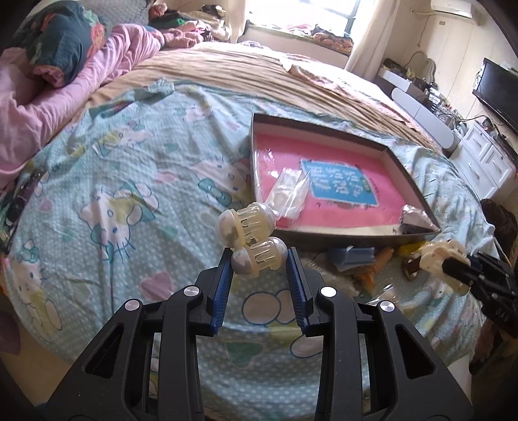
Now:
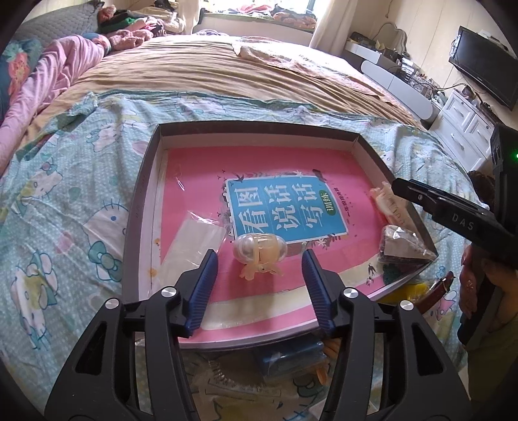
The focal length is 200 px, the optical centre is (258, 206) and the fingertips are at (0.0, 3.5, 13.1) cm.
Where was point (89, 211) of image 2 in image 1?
[194, 159]
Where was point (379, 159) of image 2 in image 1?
[402, 167]
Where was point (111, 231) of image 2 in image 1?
[218, 174]
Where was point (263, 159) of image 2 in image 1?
[322, 152]
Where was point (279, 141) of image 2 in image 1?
[332, 142]
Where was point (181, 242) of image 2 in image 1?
[281, 184]
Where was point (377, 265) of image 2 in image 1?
[398, 229]
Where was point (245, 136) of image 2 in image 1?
[310, 135]
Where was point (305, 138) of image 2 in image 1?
[350, 143]
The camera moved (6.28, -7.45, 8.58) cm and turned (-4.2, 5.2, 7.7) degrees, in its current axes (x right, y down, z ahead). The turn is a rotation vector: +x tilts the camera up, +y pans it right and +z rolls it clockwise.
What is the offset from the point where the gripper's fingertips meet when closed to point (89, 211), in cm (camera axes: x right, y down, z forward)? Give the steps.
Same point in image 1: (194, 159)
Lens distortion: too large to triangulate
Estimated depth: about 15.9 cm
Right of the camera: about -18.3 cm
Down from the camera: about 0.5 cm
From the fingertips = (right, down, depth) - fingertips = (-18.3, 0.5, 15.9) - (0.0, 3.5, 13.1) = (-18.3, -3.0, 2.8) cm
Between the fingers? no
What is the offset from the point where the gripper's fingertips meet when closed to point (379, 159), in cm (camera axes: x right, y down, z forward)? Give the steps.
Same point in image 1: (402, 167)
Lens distortion: too large to triangulate
Estimated depth: about 25.3 cm
Right of the camera: about 18.1 cm
Down from the camera: about -7.0 cm
From the fingertips = (right, down, depth) - fingertips = (18.1, -7.0, 25.3) - (0.0, 3.5, 13.1) = (18.1, -10.5, 12.2) cm
Between the fingers? no
